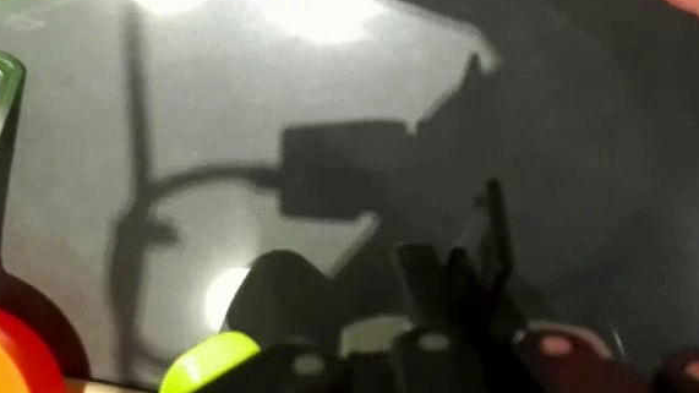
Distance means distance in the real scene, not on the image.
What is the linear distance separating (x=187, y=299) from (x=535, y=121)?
0.136m

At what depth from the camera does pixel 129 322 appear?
1.067 ft

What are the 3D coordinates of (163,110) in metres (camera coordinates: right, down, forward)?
(-0.063, -0.029, 0.302)

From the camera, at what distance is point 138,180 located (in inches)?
12.20

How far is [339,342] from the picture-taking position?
1.058 feet

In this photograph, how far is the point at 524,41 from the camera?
0.290 meters

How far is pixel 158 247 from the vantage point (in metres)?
0.317

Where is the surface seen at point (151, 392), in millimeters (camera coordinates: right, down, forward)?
(-75, 74, 334)

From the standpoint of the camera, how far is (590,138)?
0.298 meters

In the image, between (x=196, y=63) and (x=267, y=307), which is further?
(x=267, y=307)

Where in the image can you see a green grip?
[211,367]

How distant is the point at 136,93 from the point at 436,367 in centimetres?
20.6

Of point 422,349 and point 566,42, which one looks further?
point 566,42

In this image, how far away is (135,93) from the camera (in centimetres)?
30.1

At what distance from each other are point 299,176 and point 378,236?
35 mm

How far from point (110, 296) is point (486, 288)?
206mm

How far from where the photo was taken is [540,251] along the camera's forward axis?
0.309 m

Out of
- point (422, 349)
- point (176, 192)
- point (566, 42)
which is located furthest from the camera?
point (176, 192)
